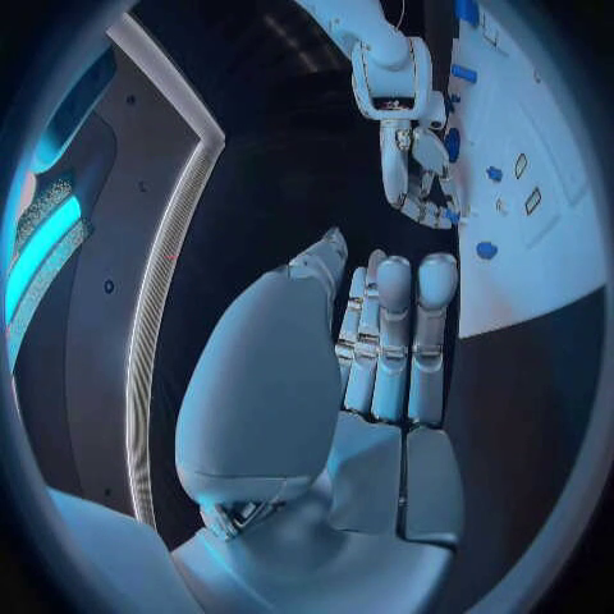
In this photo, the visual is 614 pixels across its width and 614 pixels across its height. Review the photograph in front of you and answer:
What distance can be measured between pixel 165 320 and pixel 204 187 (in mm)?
1080

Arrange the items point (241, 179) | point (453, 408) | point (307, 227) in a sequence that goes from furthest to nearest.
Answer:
point (241, 179), point (307, 227), point (453, 408)

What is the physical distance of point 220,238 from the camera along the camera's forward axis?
108.8cm

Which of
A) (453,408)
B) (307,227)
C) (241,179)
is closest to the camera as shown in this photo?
(453,408)

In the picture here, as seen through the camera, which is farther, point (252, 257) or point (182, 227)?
point (182, 227)

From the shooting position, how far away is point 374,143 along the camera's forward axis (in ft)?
2.508

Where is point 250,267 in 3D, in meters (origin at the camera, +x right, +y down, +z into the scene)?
(-0.334, -0.169, 0.932)

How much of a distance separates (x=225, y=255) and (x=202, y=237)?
0.385 m

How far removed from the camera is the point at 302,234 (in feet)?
2.745

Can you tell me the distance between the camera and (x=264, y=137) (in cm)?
113.7

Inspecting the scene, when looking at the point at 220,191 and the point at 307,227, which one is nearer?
the point at 307,227

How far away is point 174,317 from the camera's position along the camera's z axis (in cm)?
116.6

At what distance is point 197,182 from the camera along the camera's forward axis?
133.8 centimetres

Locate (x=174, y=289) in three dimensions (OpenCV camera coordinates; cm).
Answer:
(-117.1, -11.1, 123.3)

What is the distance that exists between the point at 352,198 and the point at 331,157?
290 mm

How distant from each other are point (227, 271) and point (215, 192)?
2.369 ft

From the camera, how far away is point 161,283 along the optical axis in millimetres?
1210

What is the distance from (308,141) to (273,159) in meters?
0.270

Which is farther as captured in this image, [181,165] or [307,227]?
[181,165]

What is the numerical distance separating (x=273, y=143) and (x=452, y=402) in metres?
1.491

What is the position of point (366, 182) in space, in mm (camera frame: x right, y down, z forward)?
(280, -487, 748)

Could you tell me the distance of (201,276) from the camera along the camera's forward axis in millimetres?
1103

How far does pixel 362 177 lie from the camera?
0.760 metres
